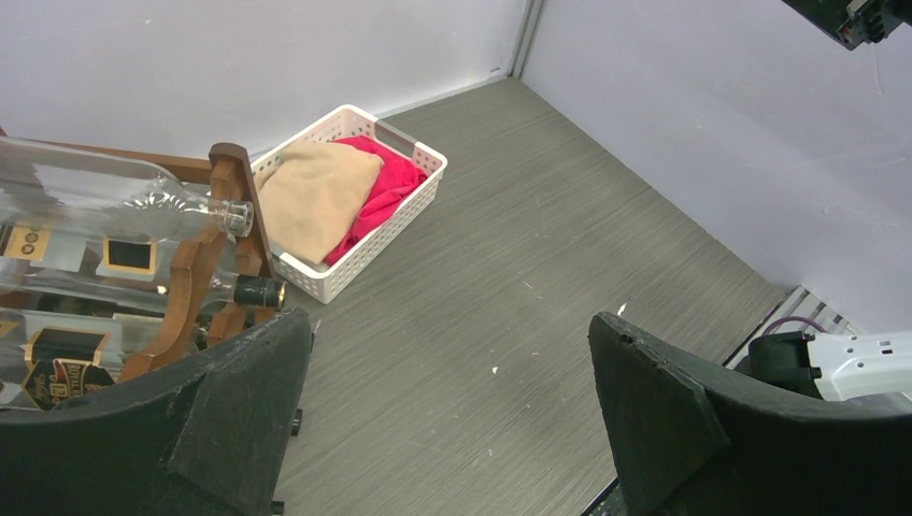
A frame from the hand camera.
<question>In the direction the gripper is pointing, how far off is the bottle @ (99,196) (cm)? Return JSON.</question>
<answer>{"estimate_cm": 18.8}</answer>
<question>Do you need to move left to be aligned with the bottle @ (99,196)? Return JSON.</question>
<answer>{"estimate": true}</answer>
